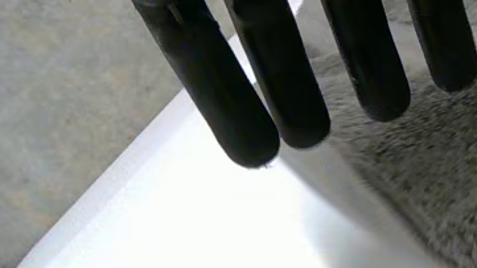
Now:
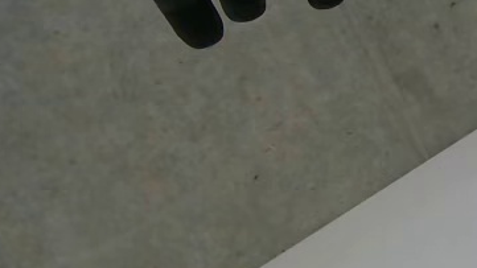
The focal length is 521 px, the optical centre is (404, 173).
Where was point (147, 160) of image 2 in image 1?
[9, 10]
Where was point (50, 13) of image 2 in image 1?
out of view
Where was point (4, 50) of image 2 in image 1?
out of view
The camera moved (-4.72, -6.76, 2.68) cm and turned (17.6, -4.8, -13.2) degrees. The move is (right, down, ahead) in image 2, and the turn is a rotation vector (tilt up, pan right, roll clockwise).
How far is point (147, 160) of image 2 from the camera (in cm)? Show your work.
Same point in image 1: (9, 10)
Lens distortion: too large to triangulate
Depth by eye ~ 59.7 cm
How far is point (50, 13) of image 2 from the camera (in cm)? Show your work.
Same point in image 1: out of view, so can't triangulate
Depth by eye ~ 54.9 cm
